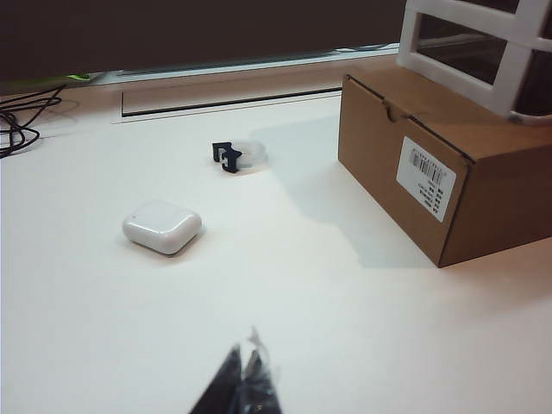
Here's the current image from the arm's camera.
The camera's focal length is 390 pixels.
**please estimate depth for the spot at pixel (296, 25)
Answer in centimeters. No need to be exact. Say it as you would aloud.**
Sixty-five centimetres

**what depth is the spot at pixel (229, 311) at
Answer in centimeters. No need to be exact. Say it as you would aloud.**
Twenty-six centimetres

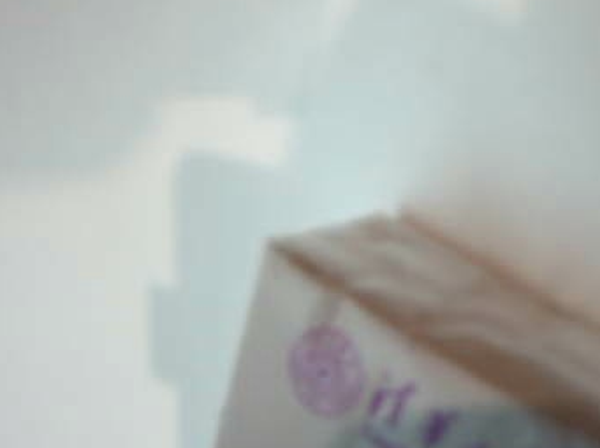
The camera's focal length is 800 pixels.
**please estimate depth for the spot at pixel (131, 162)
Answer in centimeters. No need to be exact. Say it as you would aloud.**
Fifteen centimetres

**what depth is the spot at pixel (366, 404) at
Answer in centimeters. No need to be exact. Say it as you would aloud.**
Nine centimetres

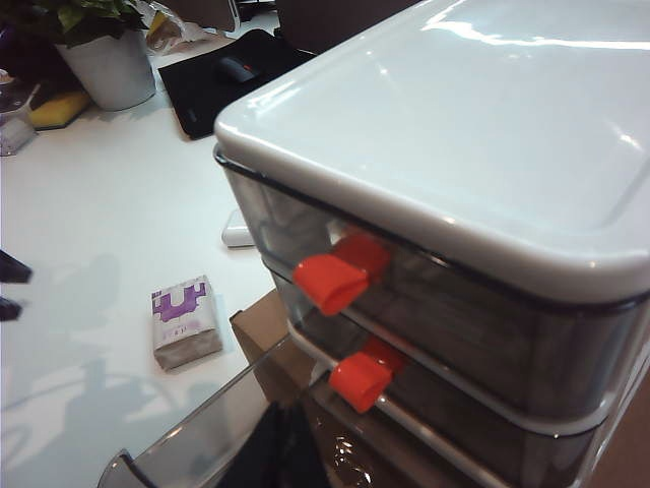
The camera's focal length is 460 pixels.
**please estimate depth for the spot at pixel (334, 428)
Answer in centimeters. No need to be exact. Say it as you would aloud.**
Twenty-four centimetres

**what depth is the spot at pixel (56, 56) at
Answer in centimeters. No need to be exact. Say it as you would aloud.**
Eighty-nine centimetres

